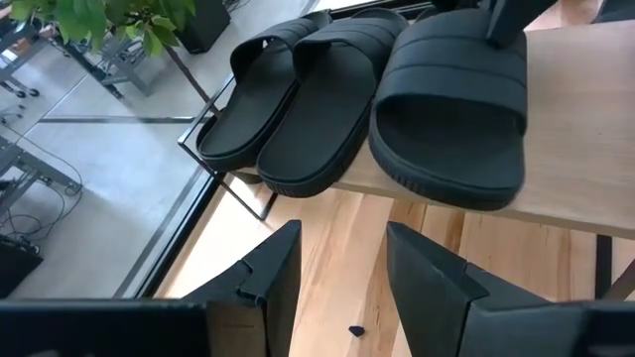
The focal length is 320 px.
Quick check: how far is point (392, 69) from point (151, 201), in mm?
Straight line: 2155 mm.
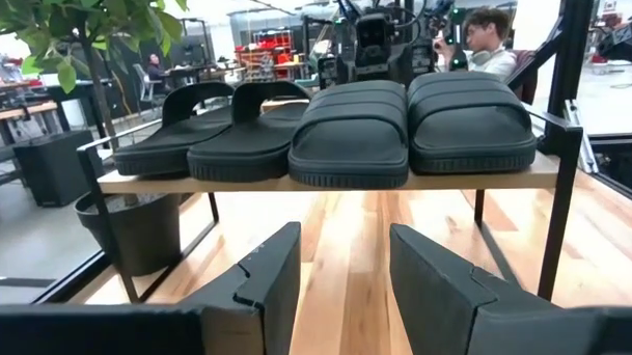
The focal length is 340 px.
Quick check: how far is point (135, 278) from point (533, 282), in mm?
Straight line: 457 mm.
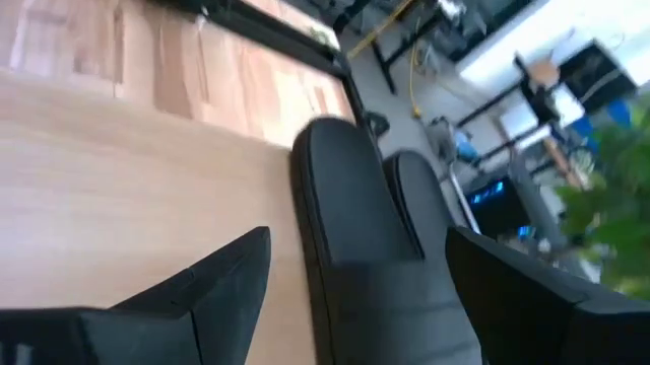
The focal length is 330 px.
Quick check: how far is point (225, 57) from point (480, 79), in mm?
Straight line: 4751 mm.
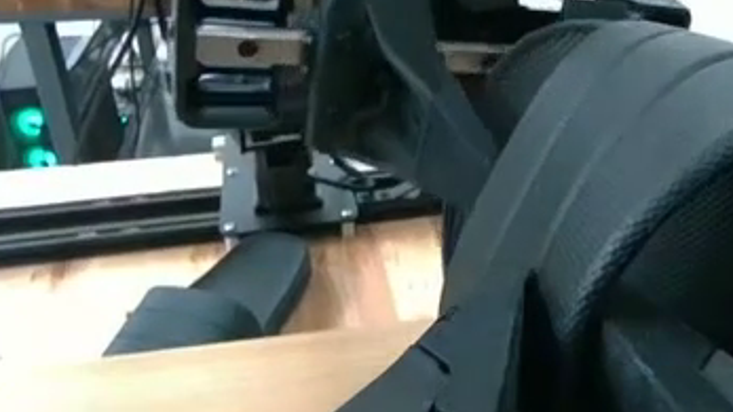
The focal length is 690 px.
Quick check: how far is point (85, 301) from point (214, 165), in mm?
Straight line: 218 mm.
